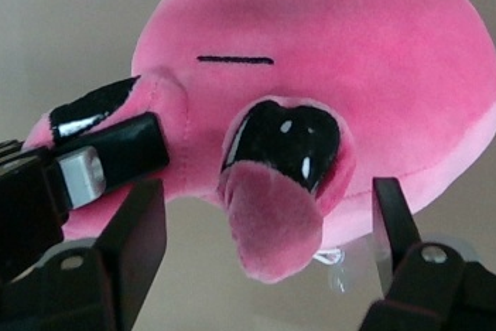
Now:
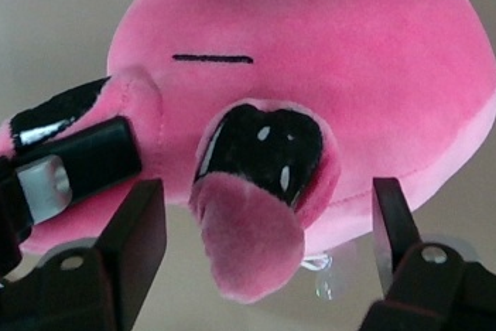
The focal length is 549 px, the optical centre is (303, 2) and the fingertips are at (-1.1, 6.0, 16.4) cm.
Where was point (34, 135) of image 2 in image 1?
[71, 127]
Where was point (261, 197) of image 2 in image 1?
[285, 184]
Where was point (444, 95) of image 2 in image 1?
[452, 97]
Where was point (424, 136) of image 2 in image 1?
[433, 135]
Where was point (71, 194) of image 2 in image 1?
[105, 182]
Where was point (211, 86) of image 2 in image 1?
[234, 85]
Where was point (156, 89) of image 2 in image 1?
[182, 88]
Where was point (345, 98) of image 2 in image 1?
[360, 97]
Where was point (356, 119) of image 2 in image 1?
[370, 117]
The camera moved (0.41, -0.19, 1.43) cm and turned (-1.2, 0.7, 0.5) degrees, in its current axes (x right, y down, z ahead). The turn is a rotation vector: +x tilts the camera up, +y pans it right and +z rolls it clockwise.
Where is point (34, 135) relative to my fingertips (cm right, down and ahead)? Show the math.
Same point in image 1: (71, 127)
Lens distortion: small
Without the rotation = (71, 127) rotated by (1.2, -0.7, -0.5) degrees = (65, 118)
Shift in x = 65 - 34 = 31 px
Pixels from centre = 65 - 303 = -238 px
Depth = (focal length · move right - pixels from centre · move ahead) / shift = (549 · 0.41 - (-238) · 1.43) / 31 = (225.09 - (-340.34)) / 31 = 565.43 / 31 = 18.2 cm
Right of the camera = (x - centre x) · depth / focal length = (34 - 303) · 18.2 / 549 = -8.9 cm
Down from the camera = (y - centre y) · depth / focal length = (135 - 2) · 18.2 / 549 = 4.4 cm
From the fingertips = (right, down, depth) - fingertips = (-8.9, 4.4, 18.2) - (-1.1, 6.0, 16.4) = (-7.8, -1.6, 1.8) cm
Between the fingers? no
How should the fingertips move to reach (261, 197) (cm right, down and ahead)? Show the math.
Same point in image 1: (285, 184)
Lens distortion: small
Without the rotation = (285, 184) rotated by (1.2, -0.7, -0.5) degrees = (280, 172)
Shift in y = 172 - 197 = -25 px
Pixels from centre = 172 - 2 = 170 px
Depth = (focal length · move down - pixels from centre · move ahead) / shift = (549 · (-0.19) - 170 · 1.43) / (-25) = (-104.31 - 243.1) / (-25) = -347.41 / (-25) = 13.9 cm
Right of the camera = (x - centre x) · depth / focal length = (261 - 303) · 13.9 / 549 = -1.1 cm
Down from the camera = (y - centre y) · depth / focal length = (197 - 2) · 13.9 / 549 = 4.9 cm
From the fingertips = (right, down, depth) - fingertips = (-1.1, 4.9, 13.9) - (-1.1, 6.0, 16.4) = (0.0, -1.1, -2.5) cm
Between the fingers? maybe
